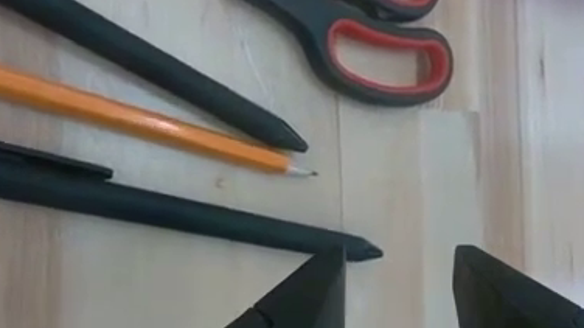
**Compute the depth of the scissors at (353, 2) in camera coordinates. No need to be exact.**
About 19 cm from the camera.

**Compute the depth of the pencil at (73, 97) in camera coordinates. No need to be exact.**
About 14 cm from the camera.

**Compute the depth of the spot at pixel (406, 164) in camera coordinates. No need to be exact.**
About 21 cm from the camera.

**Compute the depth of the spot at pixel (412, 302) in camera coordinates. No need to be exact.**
About 21 cm from the camera.

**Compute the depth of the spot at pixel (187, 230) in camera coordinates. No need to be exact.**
About 16 cm from the camera.

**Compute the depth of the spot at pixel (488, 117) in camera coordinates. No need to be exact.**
About 24 cm from the camera.

